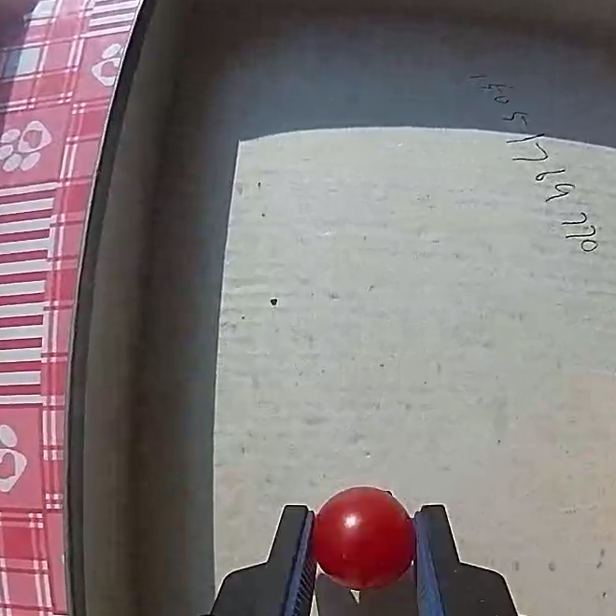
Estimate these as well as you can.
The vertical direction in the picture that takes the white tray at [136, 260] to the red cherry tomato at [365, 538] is down.
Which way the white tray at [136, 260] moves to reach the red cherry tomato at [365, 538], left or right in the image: right.
